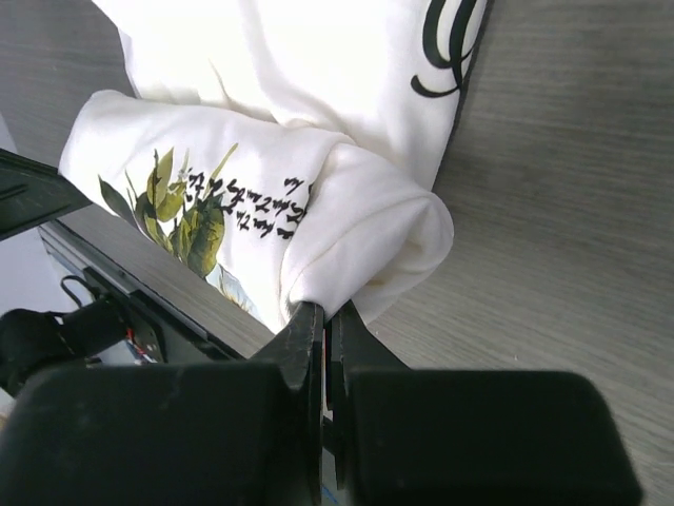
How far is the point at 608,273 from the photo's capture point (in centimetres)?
13.6

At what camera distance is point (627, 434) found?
15.5 centimetres

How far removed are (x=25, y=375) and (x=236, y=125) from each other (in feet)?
1.378

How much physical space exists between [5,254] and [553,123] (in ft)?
2.771

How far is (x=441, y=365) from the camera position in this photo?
20.4cm

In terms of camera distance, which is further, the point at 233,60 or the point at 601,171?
the point at 233,60

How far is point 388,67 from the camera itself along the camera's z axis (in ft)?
0.468

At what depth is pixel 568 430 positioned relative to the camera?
3.1cm

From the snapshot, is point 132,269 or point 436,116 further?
point 132,269

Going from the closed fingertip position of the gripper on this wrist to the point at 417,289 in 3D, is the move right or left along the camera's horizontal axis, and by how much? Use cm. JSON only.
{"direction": "right", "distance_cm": 4.0}

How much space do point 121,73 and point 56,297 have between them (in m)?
0.649

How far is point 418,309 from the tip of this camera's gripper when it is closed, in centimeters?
6.6

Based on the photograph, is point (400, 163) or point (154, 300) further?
point (154, 300)

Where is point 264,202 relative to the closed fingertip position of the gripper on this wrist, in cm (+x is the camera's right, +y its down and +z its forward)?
(-2.4, -3.6, 0.1)

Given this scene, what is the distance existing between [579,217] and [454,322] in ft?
0.242

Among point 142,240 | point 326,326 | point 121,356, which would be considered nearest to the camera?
point 326,326

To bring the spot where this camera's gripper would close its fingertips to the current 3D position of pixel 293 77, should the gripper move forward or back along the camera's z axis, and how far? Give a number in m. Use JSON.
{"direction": "forward", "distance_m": 0.023}

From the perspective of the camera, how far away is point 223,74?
201 millimetres

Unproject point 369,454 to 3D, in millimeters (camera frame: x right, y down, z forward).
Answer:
(2, 15, 30)

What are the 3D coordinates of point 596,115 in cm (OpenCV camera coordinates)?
(7.6, -4.0, 12.0)

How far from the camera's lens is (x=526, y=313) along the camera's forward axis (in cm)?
16.2

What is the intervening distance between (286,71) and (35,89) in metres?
0.405

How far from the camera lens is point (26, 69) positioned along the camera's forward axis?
42.0 cm

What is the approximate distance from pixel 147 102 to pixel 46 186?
0.090 metres

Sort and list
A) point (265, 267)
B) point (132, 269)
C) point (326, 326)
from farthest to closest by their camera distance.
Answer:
1. point (132, 269)
2. point (265, 267)
3. point (326, 326)

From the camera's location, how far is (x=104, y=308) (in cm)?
51.4

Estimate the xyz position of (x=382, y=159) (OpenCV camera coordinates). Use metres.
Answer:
(0.015, -0.032, 0.142)
